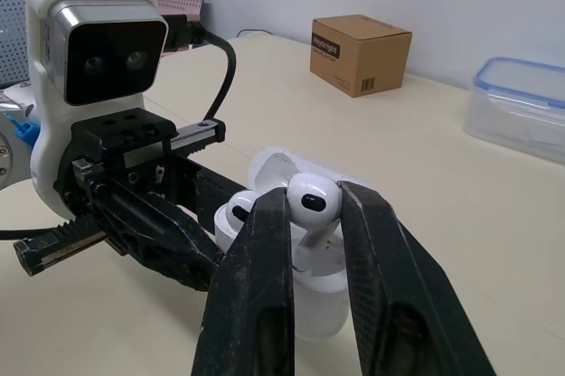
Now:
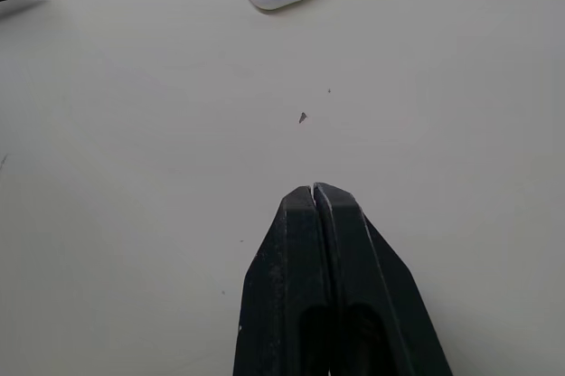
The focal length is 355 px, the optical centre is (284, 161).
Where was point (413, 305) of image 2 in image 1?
on the gripper
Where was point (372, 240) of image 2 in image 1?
on the gripper
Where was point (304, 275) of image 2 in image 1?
on the gripper
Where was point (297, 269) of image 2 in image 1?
on the gripper
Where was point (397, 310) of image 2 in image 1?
on the gripper
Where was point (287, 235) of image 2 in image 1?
on the gripper
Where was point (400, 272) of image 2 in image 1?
on the gripper
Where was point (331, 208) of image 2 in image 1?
on the gripper
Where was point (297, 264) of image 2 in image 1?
on the gripper
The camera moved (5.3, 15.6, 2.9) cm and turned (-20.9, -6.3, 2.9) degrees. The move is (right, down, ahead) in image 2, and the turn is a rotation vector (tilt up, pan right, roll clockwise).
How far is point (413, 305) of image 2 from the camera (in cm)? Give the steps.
Same point in image 1: it moves with the camera, so can't triangulate
Estimated depth ≈ 6.0 cm
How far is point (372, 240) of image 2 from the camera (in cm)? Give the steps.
Same point in image 1: it moves with the camera, so can't triangulate
Estimated depth ≈ 7.0 cm
